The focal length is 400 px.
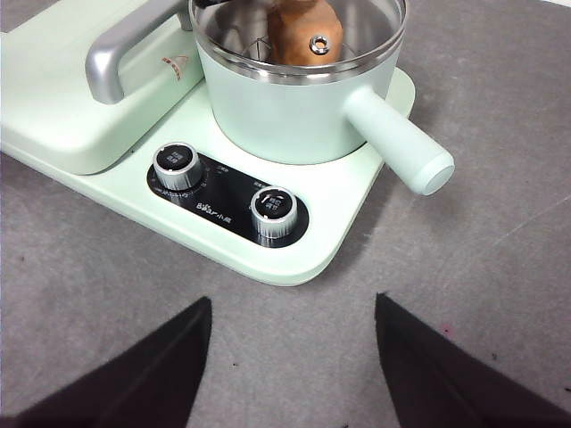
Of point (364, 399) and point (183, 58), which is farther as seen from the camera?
point (183, 58)

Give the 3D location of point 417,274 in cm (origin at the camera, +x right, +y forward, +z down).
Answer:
(10.4, 33.4, 5.1)

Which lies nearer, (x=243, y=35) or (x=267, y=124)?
(x=267, y=124)

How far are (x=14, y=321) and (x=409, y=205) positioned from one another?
0.338 metres

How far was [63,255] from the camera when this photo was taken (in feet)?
1.110

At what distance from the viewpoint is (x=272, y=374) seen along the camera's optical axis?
288 mm

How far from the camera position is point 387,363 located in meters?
0.109

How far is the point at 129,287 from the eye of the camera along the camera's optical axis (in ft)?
1.061

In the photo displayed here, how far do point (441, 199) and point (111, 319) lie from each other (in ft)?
0.985

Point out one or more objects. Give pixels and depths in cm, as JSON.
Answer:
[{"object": "steamer", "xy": [295, 107], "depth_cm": 27.6}, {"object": "potato", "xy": [302, 33], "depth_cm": 29.1}]

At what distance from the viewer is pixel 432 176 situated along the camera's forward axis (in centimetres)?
24.2

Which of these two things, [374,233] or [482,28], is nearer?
[374,233]

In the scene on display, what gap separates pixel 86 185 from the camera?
314 mm

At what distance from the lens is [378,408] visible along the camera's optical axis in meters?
0.277

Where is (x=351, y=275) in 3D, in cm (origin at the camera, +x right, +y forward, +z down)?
(4.8, 33.2, 5.2)

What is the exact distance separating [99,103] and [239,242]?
0.509 feet

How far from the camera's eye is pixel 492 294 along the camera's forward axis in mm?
325

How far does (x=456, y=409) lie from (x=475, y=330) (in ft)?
0.870
